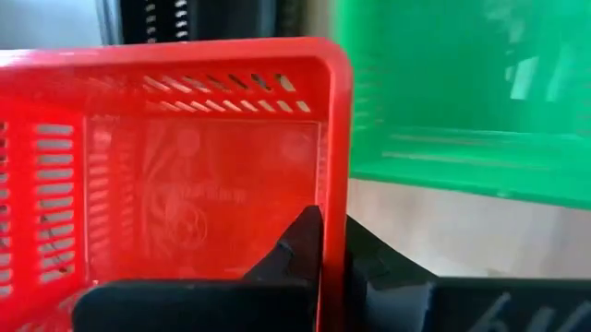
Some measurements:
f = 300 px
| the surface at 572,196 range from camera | 12.7 centimetres |
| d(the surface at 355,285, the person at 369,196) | no person in view |
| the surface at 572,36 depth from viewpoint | 14.9 centimetres |
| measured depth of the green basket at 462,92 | 17.8 centimetres |
